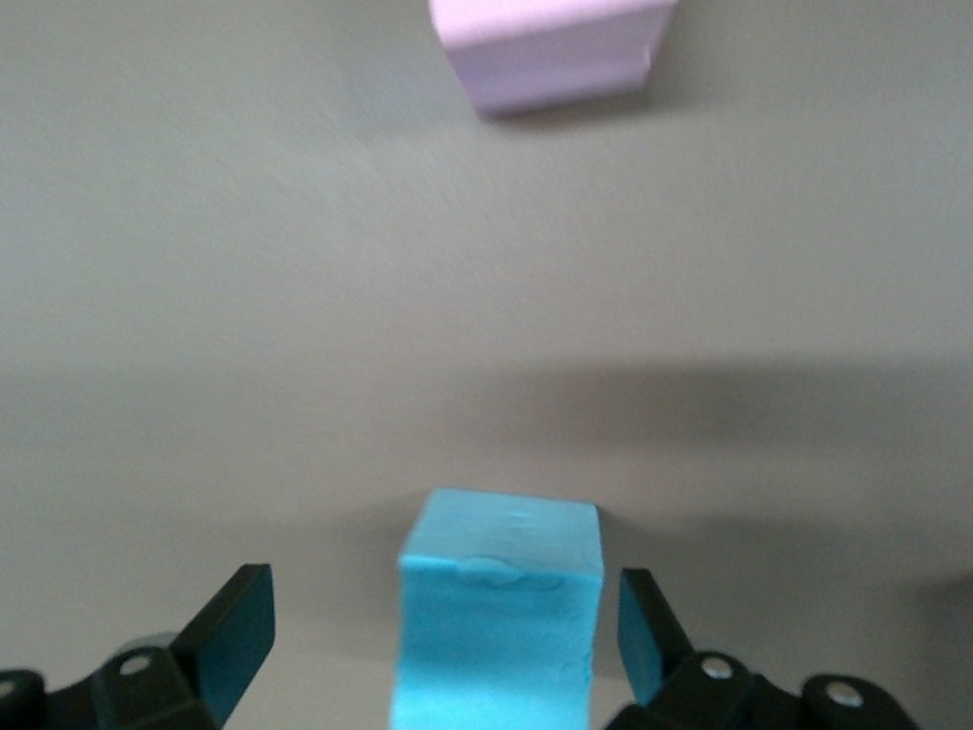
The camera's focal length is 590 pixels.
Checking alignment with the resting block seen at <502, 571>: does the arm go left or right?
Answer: right
